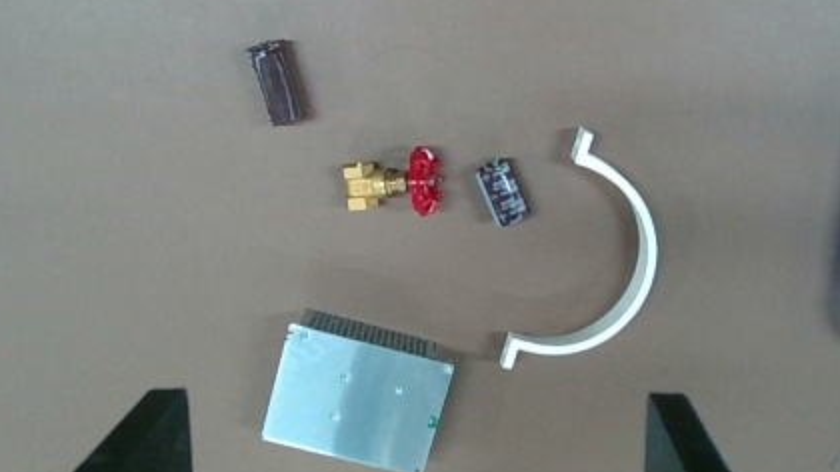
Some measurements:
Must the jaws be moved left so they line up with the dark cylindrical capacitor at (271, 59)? yes
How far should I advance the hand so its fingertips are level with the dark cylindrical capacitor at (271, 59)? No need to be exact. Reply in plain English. 0.42m or so.
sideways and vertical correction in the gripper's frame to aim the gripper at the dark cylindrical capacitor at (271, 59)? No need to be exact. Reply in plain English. You'd move 0.13m left and 0.09m up.
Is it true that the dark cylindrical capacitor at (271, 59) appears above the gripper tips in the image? Yes.
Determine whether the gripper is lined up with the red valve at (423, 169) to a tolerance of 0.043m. yes
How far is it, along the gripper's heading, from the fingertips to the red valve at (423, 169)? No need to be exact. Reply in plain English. Around 0.41m forward.
